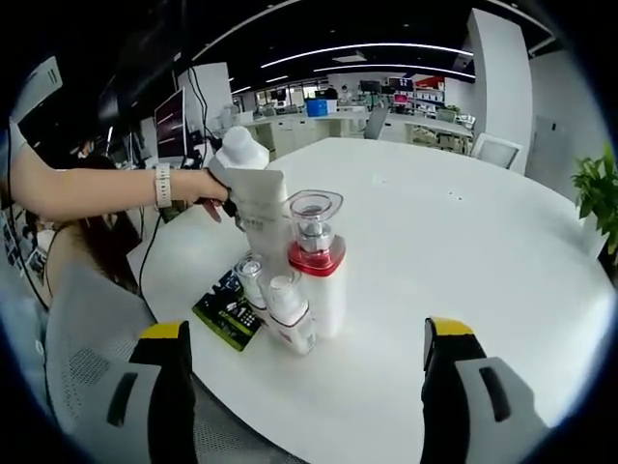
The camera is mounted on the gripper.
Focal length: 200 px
[INFO] pixel (387, 134) range from camera: 1.87 meters
[INFO] d_depth(pixel (145, 150), pixel (386, 155)): 2.61 meters
[INFO] closest to lens, pixel (352, 219) or pixel (151, 120): Pixel (352, 219)
[INFO] distance camera to pixel (326, 310): 0.17 meters
